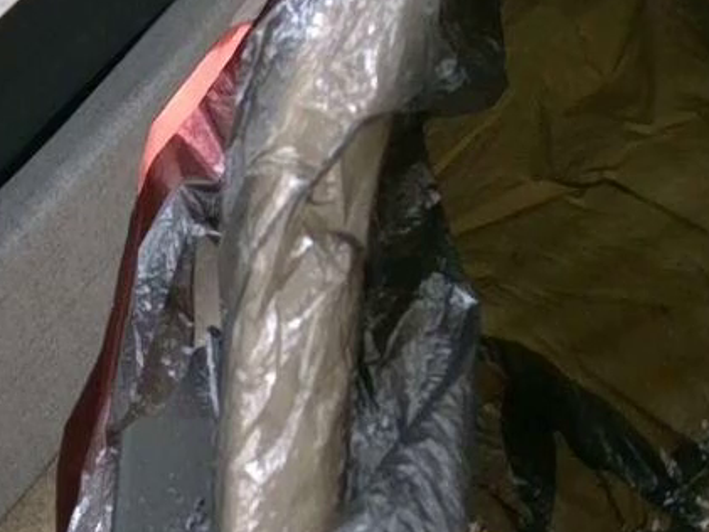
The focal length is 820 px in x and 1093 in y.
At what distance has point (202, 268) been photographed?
13.3 centimetres

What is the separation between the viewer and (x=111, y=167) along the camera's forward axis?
2.008 feet

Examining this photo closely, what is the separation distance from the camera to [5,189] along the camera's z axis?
55.5cm

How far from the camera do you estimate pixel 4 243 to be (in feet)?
1.782

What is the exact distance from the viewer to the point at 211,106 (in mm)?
144

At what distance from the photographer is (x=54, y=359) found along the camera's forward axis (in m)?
0.600

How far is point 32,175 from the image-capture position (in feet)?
1.860
